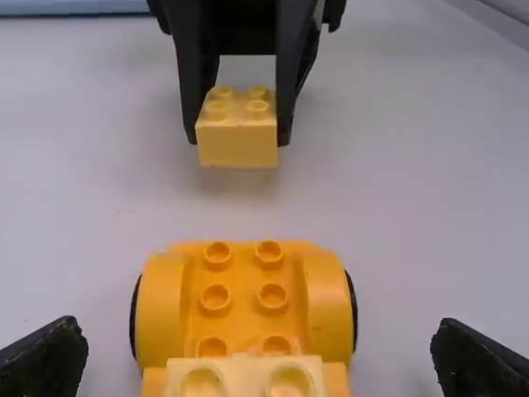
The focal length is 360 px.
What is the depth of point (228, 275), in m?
0.110
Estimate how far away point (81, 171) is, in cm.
18.2
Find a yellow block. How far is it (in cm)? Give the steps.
Position in the image: (235, 124)
Opposite edges: (196, 128), (276, 126)
Apparent size = sqrt((276 - 196)**2 + (128 - 126)**2) = 80 px
Real size ~ 3.1 cm
Depth = focal length * real size / apparent size = 360 * 3.1 / 80 = 13.9 cm
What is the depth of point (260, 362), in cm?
7.2
